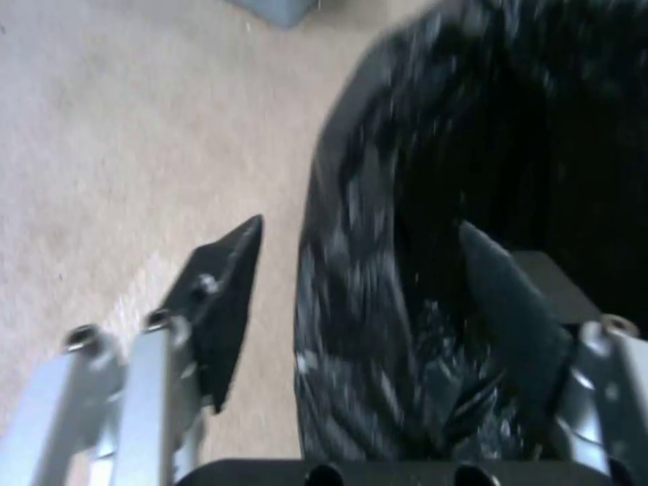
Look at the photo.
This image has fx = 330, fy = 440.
[request] Which is closest to the camera between the point at [140, 272] and the point at [47, 36]?
[reply] point at [140, 272]
[request] in the picture how much farther away the point at [273, 195] is than the point at [285, 321]
(Unit: inches) Digits only.
[reply] 2.3
[request] what depth is the point at [234, 35] at
(Unit: inches) Digits only.
[reply] 20.3
[request] How far off is the point at [47, 36] from the point at [273, 195]? (Unit: inches) Digits only.
[reply] 16.3
[request] Depth estimate for the point at [181, 237], please. (Unit: inches) Digits only.
[reply] 14.8
[request] Depth to the point at [83, 229], please. (Unit: inches) Digits only.
[reply] 14.8
[request] How far is the point at [140, 272] located from the point at [285, 321]? (Unit: inches) Digits only.
[reply] 6.4
